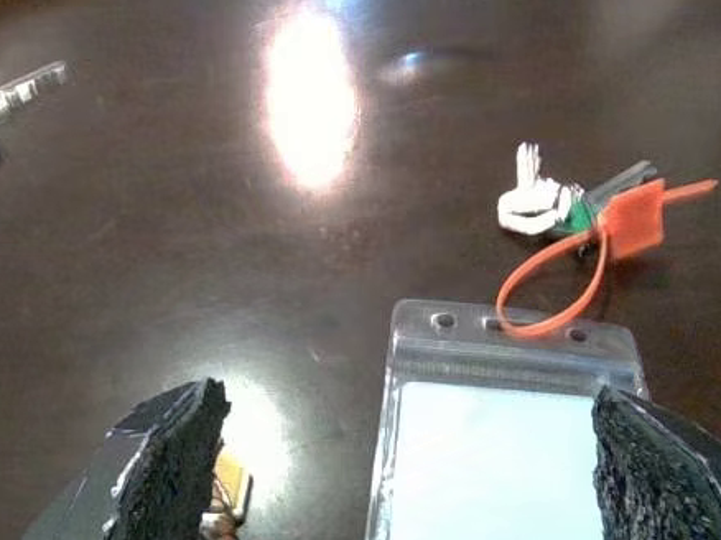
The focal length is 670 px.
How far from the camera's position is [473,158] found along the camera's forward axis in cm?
19.4

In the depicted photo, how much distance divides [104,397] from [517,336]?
0.306 feet

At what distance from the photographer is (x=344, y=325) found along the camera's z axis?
0.156 metres

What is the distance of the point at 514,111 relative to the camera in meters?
0.208

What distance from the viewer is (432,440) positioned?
138 mm

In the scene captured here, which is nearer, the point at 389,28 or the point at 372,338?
the point at 372,338

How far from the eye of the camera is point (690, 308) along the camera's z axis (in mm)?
155

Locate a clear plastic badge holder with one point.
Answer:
(497,527)

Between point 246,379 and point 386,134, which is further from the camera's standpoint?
point 386,134

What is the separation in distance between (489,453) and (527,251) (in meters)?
0.056

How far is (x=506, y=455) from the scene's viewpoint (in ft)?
0.446

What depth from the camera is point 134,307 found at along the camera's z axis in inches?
6.39

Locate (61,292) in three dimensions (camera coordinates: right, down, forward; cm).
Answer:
(-7.6, 0.6, 16.7)

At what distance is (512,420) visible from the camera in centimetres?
14.1

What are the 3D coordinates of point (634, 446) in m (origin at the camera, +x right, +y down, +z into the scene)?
(0.038, 0.025, 0.096)

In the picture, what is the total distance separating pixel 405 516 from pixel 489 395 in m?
0.033

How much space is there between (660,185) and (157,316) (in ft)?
0.407

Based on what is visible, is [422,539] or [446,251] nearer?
[422,539]
